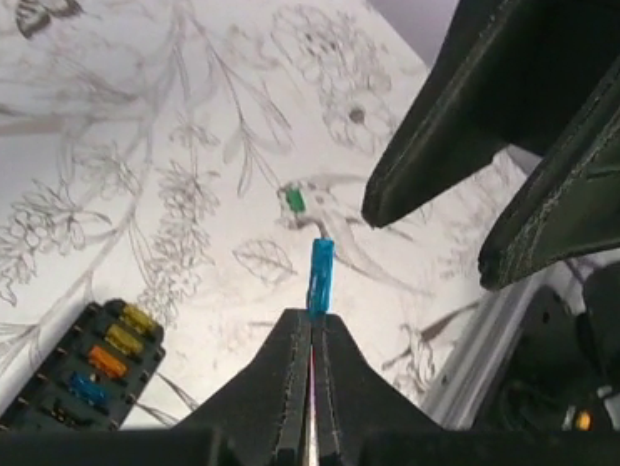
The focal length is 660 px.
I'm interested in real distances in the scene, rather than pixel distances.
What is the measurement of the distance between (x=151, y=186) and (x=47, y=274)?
9.9 centimetres

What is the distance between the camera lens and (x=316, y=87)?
1.965 feet

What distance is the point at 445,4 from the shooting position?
0.74 meters

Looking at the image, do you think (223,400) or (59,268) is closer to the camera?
(223,400)

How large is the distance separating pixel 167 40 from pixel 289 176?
144 mm

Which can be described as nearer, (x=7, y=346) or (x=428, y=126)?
(x=428, y=126)

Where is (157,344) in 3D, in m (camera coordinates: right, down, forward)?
(-0.083, 0.061, 0.356)

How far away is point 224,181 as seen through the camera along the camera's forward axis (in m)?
0.48

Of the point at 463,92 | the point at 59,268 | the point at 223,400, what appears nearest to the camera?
the point at 223,400

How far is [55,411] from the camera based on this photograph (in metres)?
0.31

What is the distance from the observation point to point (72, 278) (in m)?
0.38

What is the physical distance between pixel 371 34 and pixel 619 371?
41.8 cm

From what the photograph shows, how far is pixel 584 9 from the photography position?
18.8cm

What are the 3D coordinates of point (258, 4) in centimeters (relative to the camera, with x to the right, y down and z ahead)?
(-4.8, -21.2, 61.2)

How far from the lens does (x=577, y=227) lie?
0.17m

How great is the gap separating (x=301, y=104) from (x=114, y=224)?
0.23 m

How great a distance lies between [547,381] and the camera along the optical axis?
1.746 ft

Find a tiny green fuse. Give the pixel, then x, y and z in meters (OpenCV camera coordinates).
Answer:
(289, 197), at (-0.015, -0.027, 0.508)

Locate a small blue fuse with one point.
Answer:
(320, 274)
